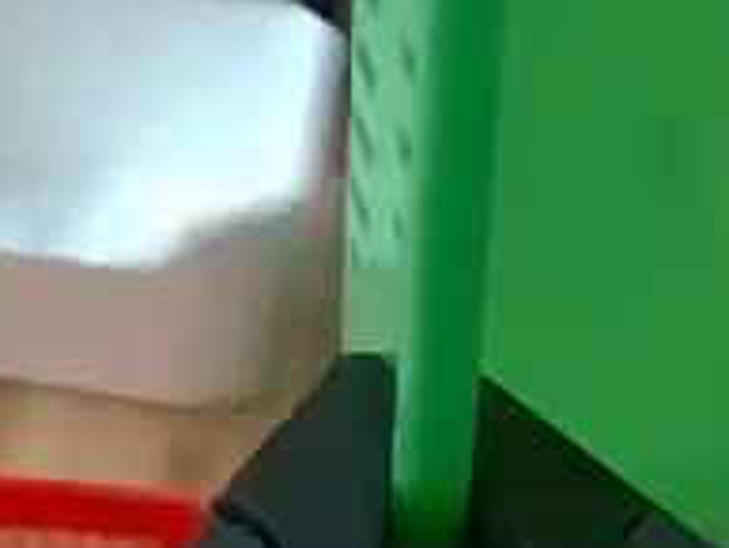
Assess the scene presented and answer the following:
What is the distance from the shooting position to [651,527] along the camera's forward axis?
0.242 feet

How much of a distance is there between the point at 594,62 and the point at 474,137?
3.41 inches

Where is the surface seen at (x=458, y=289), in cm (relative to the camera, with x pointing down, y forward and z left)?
(0.1, 7.7, -0.6)

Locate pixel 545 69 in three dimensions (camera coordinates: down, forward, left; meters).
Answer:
(-0.026, 0.155, -0.023)

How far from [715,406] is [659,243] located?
0.027 meters

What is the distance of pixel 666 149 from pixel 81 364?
259mm

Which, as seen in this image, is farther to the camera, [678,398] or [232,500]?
[678,398]

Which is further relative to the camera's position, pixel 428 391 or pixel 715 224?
pixel 715 224

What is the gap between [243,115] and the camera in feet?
1.554

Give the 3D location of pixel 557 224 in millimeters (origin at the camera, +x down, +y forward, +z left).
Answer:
(-7, 163, -25)

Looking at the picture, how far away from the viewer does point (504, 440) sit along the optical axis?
8.6 centimetres

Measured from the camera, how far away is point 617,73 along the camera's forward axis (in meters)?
0.156

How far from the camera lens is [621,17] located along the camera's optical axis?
15.3 cm

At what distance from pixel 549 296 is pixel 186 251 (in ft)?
0.647

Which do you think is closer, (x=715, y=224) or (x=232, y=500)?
(x=232, y=500)

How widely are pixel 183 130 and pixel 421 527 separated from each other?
1.349 feet

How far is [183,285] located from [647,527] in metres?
0.290

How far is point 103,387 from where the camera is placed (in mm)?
388

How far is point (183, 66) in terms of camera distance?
468mm

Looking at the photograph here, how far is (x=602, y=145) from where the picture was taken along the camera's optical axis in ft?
0.524

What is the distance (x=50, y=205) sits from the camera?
475 millimetres
